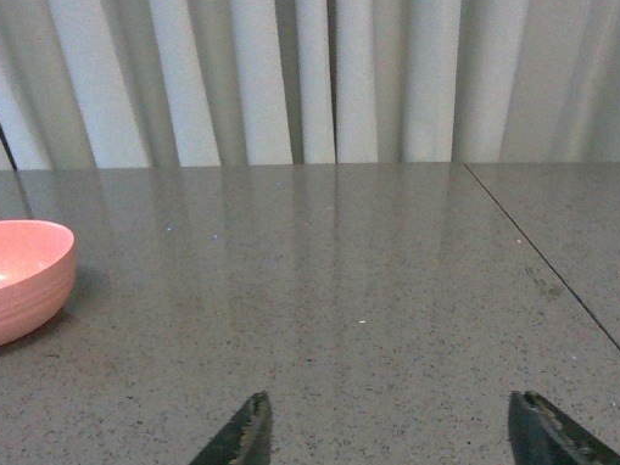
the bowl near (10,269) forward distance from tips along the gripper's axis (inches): 10.6
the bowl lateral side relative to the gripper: left
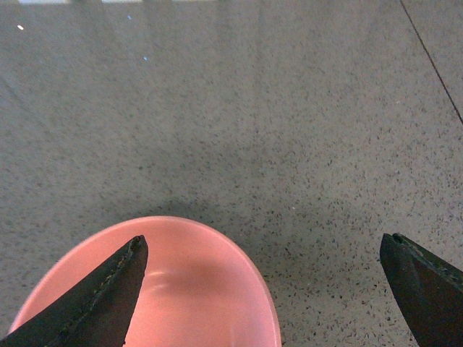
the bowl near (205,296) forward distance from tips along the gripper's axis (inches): 2.2
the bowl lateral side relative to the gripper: left
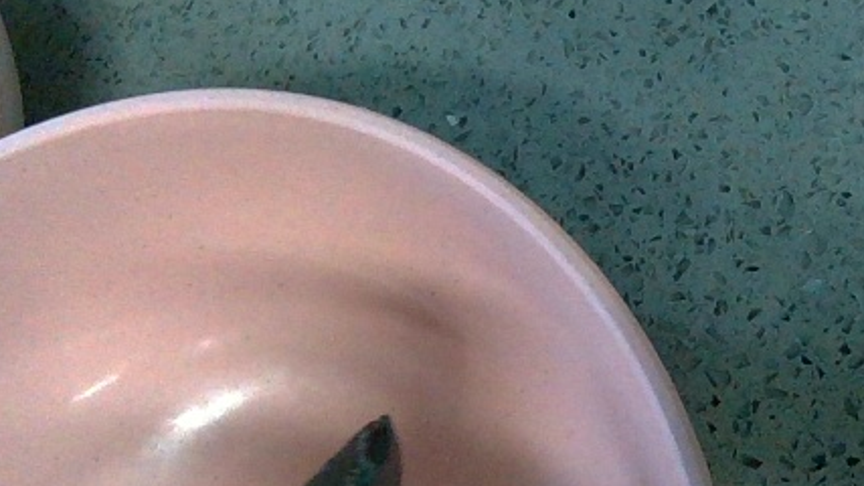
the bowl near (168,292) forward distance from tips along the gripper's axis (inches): 1.4
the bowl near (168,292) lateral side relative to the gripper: left
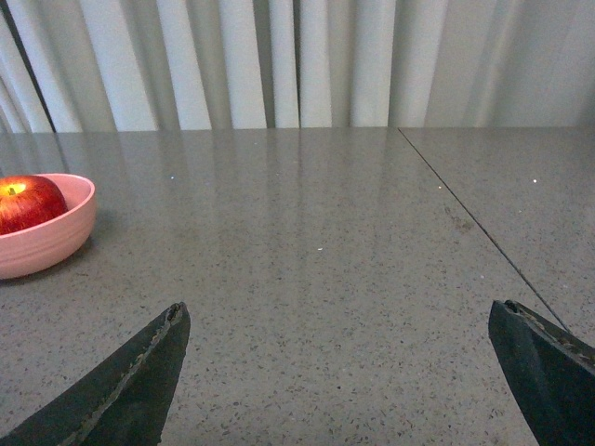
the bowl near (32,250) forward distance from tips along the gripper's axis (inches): 6.6
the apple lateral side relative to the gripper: left
